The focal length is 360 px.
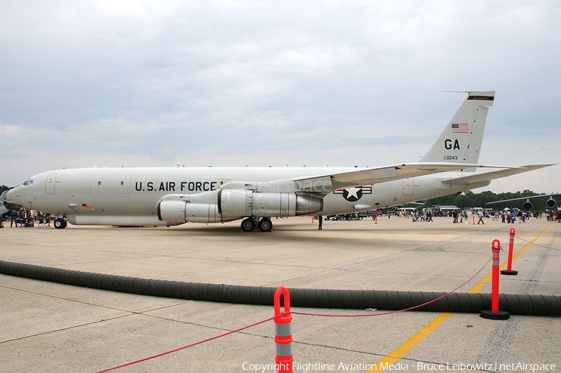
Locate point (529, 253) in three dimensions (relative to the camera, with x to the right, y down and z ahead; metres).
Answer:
(7.91, 2.14, 11.47)

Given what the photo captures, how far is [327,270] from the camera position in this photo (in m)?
8.25

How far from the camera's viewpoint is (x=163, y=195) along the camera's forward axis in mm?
20344

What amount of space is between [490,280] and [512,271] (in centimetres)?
112

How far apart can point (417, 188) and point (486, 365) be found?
716 inches

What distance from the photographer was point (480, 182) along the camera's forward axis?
19.9 m

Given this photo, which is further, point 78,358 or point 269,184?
point 269,184

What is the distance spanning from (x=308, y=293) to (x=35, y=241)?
14.1 meters

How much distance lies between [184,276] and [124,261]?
274 centimetres

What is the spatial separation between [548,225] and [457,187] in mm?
24894

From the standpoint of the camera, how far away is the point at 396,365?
3404mm

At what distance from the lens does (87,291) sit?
21.1ft

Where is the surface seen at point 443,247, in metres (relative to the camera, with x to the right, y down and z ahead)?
(5.94, 2.23, 13.17)

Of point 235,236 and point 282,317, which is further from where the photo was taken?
point 235,236

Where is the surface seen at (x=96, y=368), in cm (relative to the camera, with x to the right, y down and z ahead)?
(-171, 169, 335)

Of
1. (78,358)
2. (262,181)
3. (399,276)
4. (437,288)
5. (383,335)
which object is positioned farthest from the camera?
(262,181)

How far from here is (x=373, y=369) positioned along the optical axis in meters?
3.30

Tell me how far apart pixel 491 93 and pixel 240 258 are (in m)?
17.8

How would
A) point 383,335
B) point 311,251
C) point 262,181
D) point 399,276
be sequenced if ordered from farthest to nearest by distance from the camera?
point 262,181 > point 311,251 > point 399,276 > point 383,335

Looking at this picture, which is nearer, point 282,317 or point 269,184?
point 282,317

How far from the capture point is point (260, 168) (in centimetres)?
2084

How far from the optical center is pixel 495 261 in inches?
196

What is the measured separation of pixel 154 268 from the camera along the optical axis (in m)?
8.45
